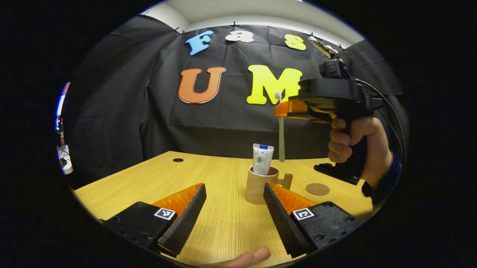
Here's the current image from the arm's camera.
The toothpaste at [262, 150] is how far from the camera, in centimeters? Format: JSON
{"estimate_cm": 23.0}

The cup at [257, 179] is how far from the camera, in centimeters? Format: JSON
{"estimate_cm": 23.0}

how wide the toothpaste at [262, 150] is, in centimeters? Format: JSON
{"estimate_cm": 3.7}

